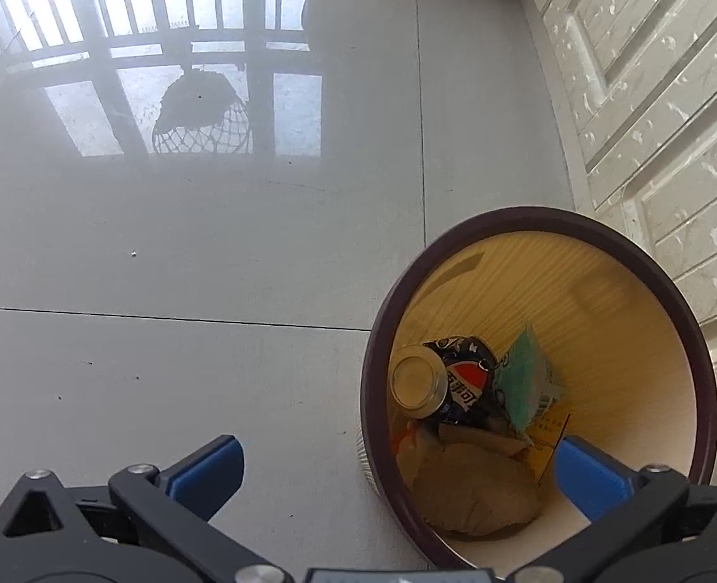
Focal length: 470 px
Prompt: From where this photo was taken, how far away is the teal wrapper at column 524, row 374? Answer in mm. Just the number.
Response: 384

Prompt: Find the Pepsi can. Give the pixel, then the depth in mm.
Response: column 451, row 380, 427 mm

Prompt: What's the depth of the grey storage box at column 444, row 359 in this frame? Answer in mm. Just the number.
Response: Not in this picture.

